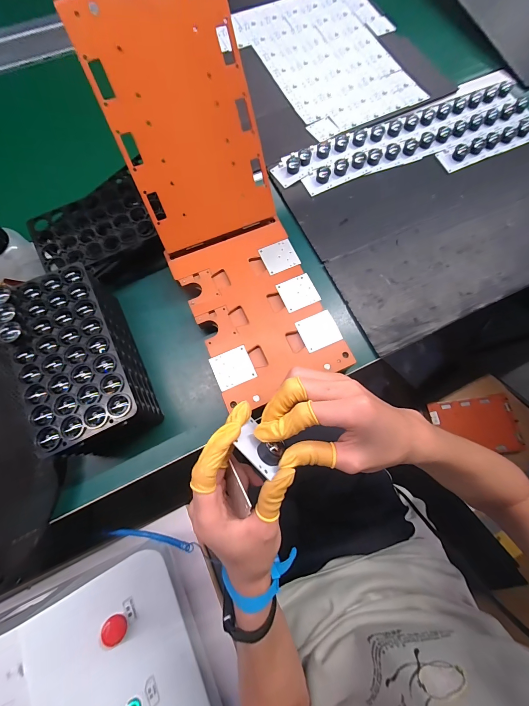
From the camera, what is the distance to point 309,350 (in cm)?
36.9

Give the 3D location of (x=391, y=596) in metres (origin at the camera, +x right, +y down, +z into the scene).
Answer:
(0.172, 0.330, 0.393)

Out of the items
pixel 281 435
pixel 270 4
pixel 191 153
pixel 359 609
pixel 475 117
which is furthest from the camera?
pixel 270 4

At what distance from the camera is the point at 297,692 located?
320 millimetres

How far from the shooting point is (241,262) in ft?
1.321

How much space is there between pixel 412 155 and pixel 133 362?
547 mm

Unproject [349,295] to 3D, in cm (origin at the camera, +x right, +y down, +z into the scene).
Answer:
(12.2, -8.3, 41.9)

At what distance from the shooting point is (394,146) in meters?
0.468

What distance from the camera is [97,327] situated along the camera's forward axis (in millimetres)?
317

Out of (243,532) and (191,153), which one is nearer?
(243,532)

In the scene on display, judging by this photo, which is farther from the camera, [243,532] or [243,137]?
[243,137]

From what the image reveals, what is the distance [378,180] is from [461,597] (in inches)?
24.55

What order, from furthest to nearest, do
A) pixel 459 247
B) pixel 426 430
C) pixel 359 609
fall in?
pixel 459 247 → pixel 359 609 → pixel 426 430

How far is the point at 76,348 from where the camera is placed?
1.016 ft

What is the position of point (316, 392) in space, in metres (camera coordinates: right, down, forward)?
(0.041, 0.031, 0.231)

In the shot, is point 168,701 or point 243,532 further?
point 168,701

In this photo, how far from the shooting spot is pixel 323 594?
1.358ft

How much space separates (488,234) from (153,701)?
791 mm

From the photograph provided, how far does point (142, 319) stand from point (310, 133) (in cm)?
42.5

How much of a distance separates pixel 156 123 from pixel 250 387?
317 mm

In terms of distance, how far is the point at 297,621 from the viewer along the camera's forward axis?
407 mm

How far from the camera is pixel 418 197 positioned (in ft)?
1.519

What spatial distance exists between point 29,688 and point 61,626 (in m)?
0.050
